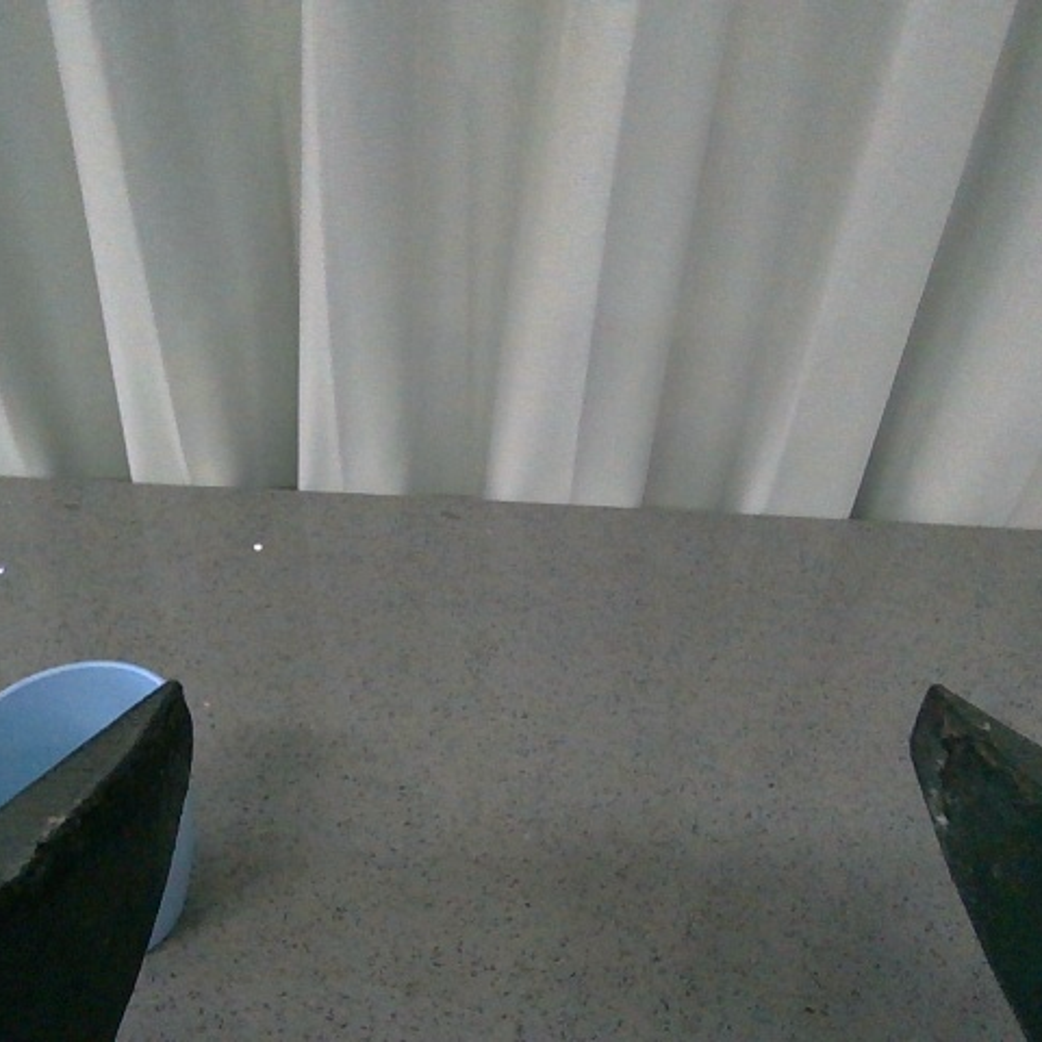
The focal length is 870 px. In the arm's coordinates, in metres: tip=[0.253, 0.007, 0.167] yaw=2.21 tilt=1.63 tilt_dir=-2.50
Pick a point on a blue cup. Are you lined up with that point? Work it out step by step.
Blue cup: at (53, 710)
Spot straight below the gripper: below the image
Offset right in the image ≈ -0.166 m
Offset up in the image ≈ 0.193 m
Image right, in the arm's axes = (cos(yaw), sin(yaw)) = (cos(2.21), sin(2.21)) = (-0.597, 0.803)
Image up, in the arm's axes = (-sin(yaw), cos(yaw)) = (-0.803, -0.597)
Move = offset right × image right + offset up × image up = -0.166 × (-0.597, 0.803) + 0.193 × (-0.803, -0.597) = (-0.056, -0.249) m
Goal = tip + move = (0.253, 0.007) + (-0.056, -0.249) = (0.197, -0.242) m
Distance to move = √((-0.056)² + (-0.249)²) = 0.255 m
Lined up (within 0.02 m)? 0.255 ≥ 0.02, so no
